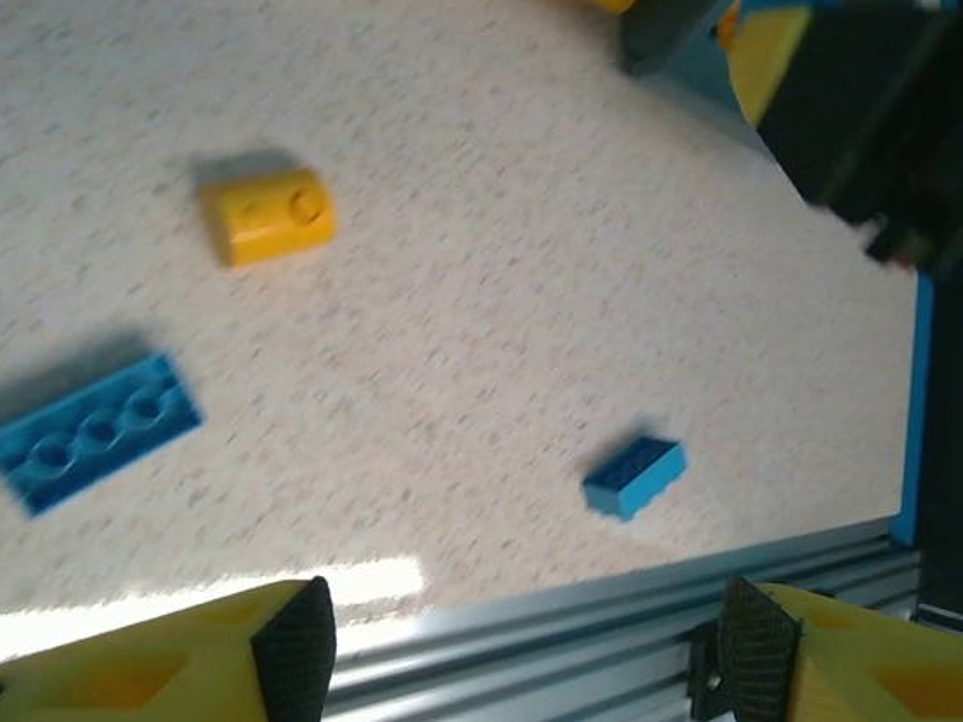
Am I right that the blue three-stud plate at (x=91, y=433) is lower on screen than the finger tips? No.
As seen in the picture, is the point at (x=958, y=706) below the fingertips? Yes.
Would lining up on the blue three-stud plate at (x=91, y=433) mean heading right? No.
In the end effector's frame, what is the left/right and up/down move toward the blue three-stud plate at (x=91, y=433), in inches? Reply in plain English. You'd move 6.1 inches to the left and 2.2 inches down.
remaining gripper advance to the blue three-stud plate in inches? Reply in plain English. Estimated 5.1 inches.
